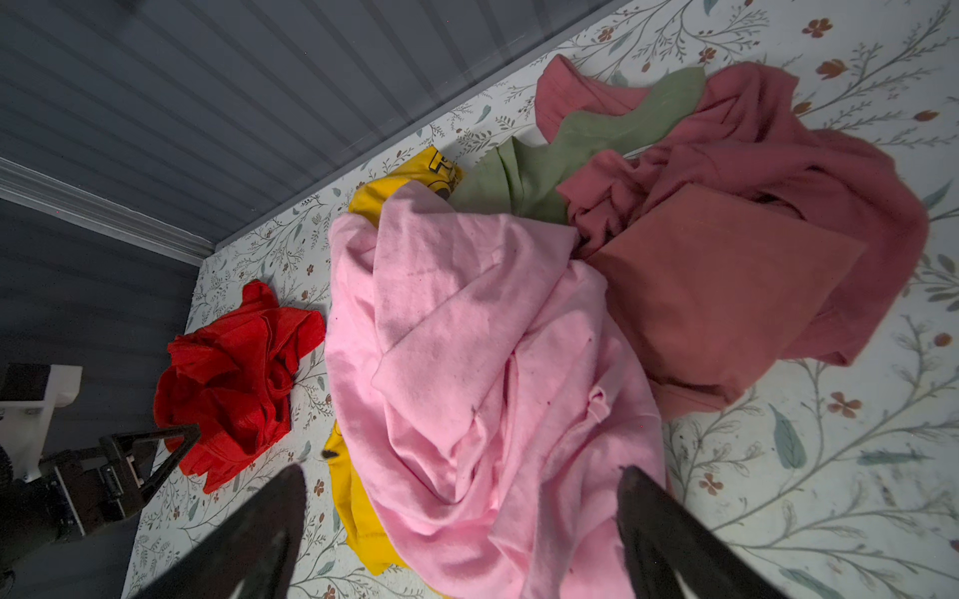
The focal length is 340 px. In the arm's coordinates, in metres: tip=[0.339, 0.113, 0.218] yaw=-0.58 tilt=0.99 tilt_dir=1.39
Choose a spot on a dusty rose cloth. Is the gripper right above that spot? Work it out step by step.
Dusty rose cloth: pixel (727, 285)
Where the gripper would land: (546, 468)
Error right in the picture ≈ 0.098 m
Error up in the picture ≈ 0.087 m
Picture right, in the arm's axes = (cos(yaw), sin(yaw)) = (cos(-0.58), sin(-0.58)) = (0.836, -0.548)
Picture up, in the arm's axes = (-sin(yaw), cos(yaw)) = (0.548, 0.836)
Move = error right × picture right + error up × picture up = 0.098 × (0.836, -0.548) + 0.087 × (0.548, 0.836) = (0.130, 0.019) m
New position = tip + move = (0.339, 0.113) + (0.130, 0.019) = (0.469, 0.132) m
Distance to move = √(0.130² + 0.019²) = 0.131 m
Lined up (within 0.02 m)? 0.131 ≥ 0.02, so no
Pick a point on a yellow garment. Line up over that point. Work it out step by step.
Yellow garment: pixel (353, 517)
Where the gripper would land: (546, 468)
Error right in the picture ≈ -0.203 m
Error up in the picture ≈ -0.043 m
Picture right, in the arm's axes = (cos(yaw), sin(yaw)) = (cos(-0.58), sin(-0.58)) = (0.836, -0.548)
Picture up, in the arm's axes = (-sin(yaw), cos(yaw)) = (0.548, 0.836)
Move = error right × picture right + error up × picture up = -0.203 × (0.836, -0.548) + (-0.043) × (0.548, 0.836) = (-0.193, 0.075) m
New position = tip + move = (0.339, 0.113) + (-0.193, 0.075) = (0.146, 0.188) m
Distance to move = √((-0.193)² + 0.075²) = 0.207 m
Lined up already (within 0.02 m)? 0.207 ≥ 0.02, so no
